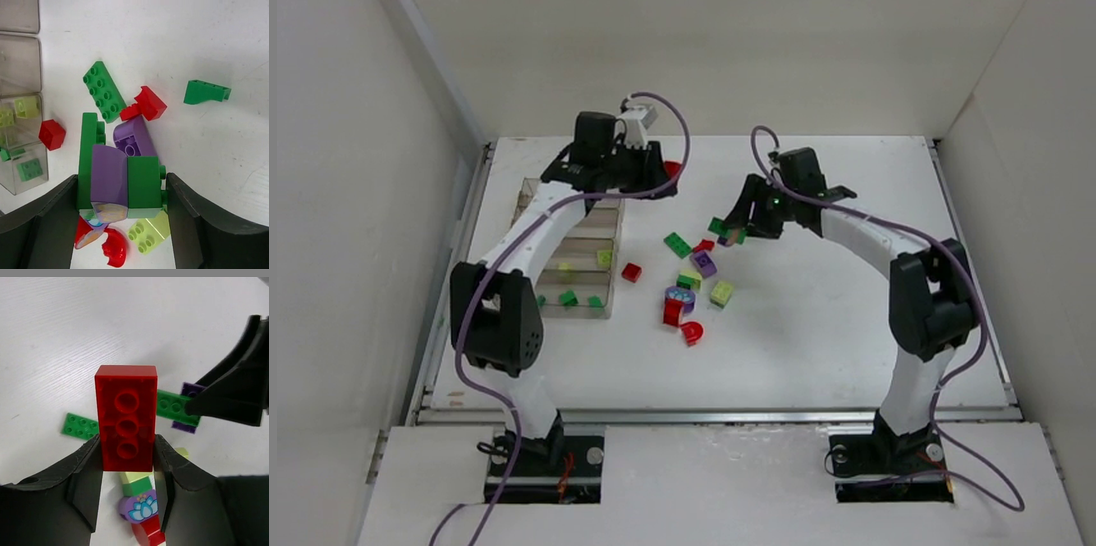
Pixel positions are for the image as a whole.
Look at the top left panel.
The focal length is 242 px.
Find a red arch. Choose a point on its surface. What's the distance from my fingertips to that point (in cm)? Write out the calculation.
Where the fingertips would meet: at (123, 178), depth ≈ 14.9 cm
Red arch: at (113, 246), depth ≈ 32.6 cm
Ahead = object depth - fingertip depth = 32.6 - 14.9 = 17.7 cm
Right of the fingertips ≈ -2.1 cm
Down from the fingertips ≈ 11.5 cm
Distance = √(ahead² + right² + down²) = √(17.7² + (-2.1)² + 11.5²) = 21.2 cm
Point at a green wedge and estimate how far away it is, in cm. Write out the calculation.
Position in the image: (207, 92)
Edges: (185, 92), (230, 92)
Span in pixels = 230 - 185 = 45 px
Actual span ≈ 3.5 cm
Distance = focal length × actual span / span in pixels = 242 × 3.5 / 45 = 18.8 cm
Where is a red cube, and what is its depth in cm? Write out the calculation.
Position in the image: (52, 134)
Edges: (41, 124), (61, 144)
Span in pixels = √((61 - 41)² + (144 - 124)²) = 28 px
Actual span ≈ 4.0 cm
Distance = focal length × actual span / span in pixels = 242 × 4.0 / 28 = 34.6 cm
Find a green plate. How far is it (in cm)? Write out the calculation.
Position in the image: (104, 91)
Edges: (90, 67), (118, 117)
Span in pixels = √((118 - 90)² + (117 - 67)²) = 57 px
Actual span ≈ 6.3 cm
Distance = focal length × actual span / span in pixels = 242 × 6.3 / 57 = 26.7 cm
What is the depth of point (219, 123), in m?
0.205
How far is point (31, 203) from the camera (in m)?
0.098
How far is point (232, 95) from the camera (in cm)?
19.2
